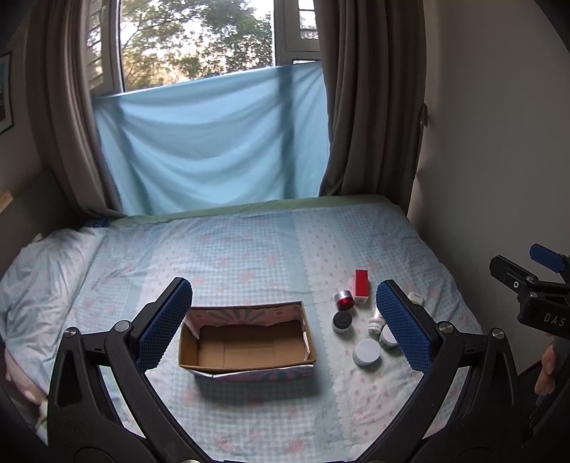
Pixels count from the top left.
Looking through the camera, the spot at pixel (x=207, y=331) is about 54.2 centimetres away.
The estimated depth of the spot at pixel (x=214, y=71) from the camera is 85.9 centimetres.
The spot at pixel (x=180, y=130) and the spot at pixel (x=414, y=54) are 120.4 centimetres apart.
A straight line from the spot at pixel (x=207, y=331) to the spot at pixel (x=214, y=71) would be 110.0 centimetres long.
The spot at pixel (x=463, y=246) lies at roughly 69.1 centimetres from the camera.
The scene depth at the spot at pixel (x=206, y=257) is 77.4 centimetres.
The straight-line distance between the spot at pixel (x=248, y=365) and the spot at pixel (x=206, y=257) is 43.1 centimetres.
The spot at pixel (x=248, y=365) has a depth from the camera of 47.1 centimetres.
